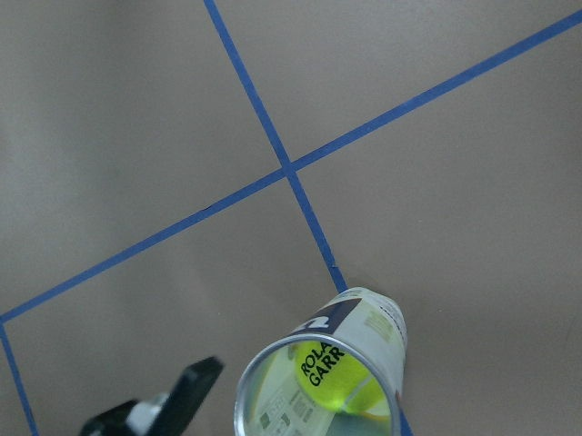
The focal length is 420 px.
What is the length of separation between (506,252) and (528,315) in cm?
5.6

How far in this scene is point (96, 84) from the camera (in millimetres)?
472

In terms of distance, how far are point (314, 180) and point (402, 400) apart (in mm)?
217

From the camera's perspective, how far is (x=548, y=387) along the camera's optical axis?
34.7 cm

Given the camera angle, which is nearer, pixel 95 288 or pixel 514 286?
pixel 514 286

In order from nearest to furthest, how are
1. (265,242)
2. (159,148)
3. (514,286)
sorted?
(514,286) → (265,242) → (159,148)

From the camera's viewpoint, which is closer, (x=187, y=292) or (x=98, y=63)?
(x=187, y=292)

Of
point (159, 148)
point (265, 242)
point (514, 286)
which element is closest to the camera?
point (514, 286)

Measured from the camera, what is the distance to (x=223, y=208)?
1.406 ft

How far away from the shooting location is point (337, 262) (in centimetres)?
39.6

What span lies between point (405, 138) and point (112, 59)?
33.1 cm

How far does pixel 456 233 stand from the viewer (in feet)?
1.208

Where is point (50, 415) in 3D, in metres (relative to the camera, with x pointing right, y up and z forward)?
(-0.277, -0.230, 0.480)

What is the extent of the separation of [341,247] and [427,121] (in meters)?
0.139

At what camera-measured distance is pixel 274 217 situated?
1.357 feet

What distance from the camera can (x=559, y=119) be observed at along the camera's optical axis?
349mm

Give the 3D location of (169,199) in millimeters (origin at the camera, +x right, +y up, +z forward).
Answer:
(-129, 18, 445)

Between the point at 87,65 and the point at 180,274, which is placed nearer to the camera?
the point at 180,274

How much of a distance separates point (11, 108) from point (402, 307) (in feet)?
1.648

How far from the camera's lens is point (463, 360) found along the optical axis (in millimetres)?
365

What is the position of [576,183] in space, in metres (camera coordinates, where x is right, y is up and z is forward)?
(0.235, 0.027, 0.344)

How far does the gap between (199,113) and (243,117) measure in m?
0.049

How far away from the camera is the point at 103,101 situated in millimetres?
469
